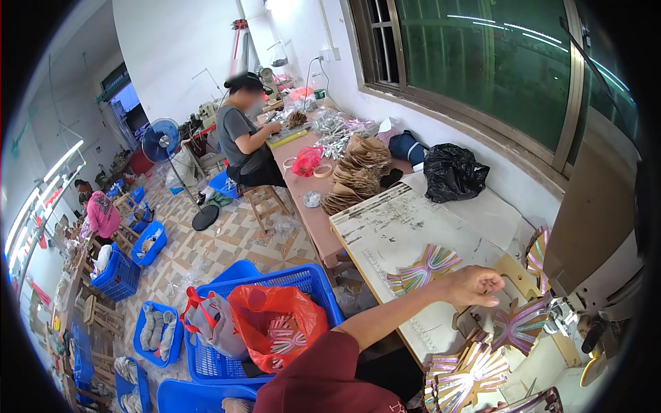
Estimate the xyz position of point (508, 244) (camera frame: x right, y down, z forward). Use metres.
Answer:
(0.497, 0.095, 0.420)

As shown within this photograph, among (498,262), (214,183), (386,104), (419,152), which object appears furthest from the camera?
(214,183)

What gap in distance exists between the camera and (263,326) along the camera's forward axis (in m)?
0.695

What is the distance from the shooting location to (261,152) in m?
1.327

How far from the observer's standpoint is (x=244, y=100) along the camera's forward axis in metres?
1.118

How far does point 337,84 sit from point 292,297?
1.370 metres

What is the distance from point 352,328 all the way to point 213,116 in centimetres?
251.5

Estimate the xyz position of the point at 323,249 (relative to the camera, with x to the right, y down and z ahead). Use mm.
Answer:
(-15, 126, 665)

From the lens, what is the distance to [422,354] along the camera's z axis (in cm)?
31.8

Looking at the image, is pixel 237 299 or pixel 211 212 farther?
pixel 211 212

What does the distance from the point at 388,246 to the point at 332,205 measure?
0.865ft

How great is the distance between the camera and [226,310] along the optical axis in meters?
0.567

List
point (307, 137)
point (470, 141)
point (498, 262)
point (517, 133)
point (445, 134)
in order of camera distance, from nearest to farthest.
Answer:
point (498, 262), point (517, 133), point (470, 141), point (445, 134), point (307, 137)

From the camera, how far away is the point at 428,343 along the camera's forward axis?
1.088ft

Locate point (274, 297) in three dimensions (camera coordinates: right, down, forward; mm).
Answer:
(-164, 265, 587)

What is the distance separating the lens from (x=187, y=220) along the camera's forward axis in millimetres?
2077

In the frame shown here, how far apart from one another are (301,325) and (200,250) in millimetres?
1608

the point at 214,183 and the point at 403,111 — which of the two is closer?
the point at 403,111

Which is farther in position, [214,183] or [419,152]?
[214,183]

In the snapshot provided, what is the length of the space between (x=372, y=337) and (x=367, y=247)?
252mm

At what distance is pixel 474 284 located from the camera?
9.81 inches

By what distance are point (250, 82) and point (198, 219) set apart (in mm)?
1592

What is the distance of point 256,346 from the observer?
1.823 ft
